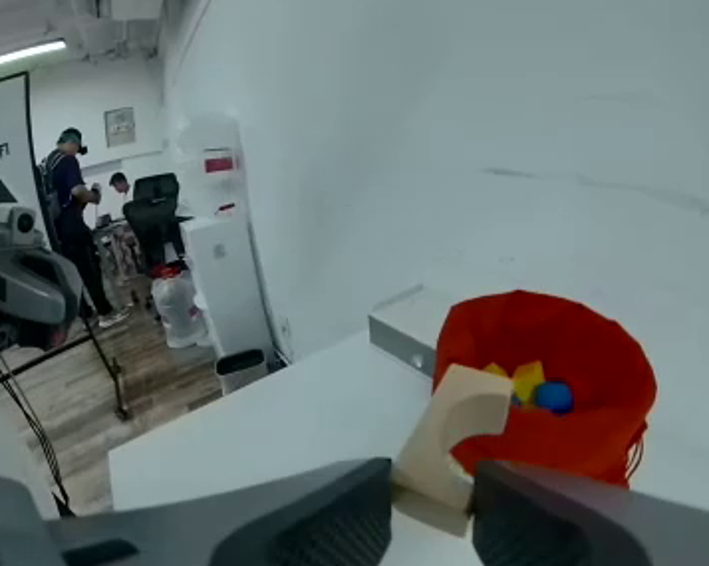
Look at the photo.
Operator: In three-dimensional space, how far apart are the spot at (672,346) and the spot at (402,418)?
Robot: Around 36.1 centimetres, point to point.
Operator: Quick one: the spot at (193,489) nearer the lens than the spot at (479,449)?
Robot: No.
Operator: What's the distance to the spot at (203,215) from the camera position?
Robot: 136.4 centimetres, roughly.
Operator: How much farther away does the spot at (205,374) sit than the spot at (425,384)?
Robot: 119.2 centimetres.
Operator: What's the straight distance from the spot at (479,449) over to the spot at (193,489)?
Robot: It comes to 33.1 centimetres.
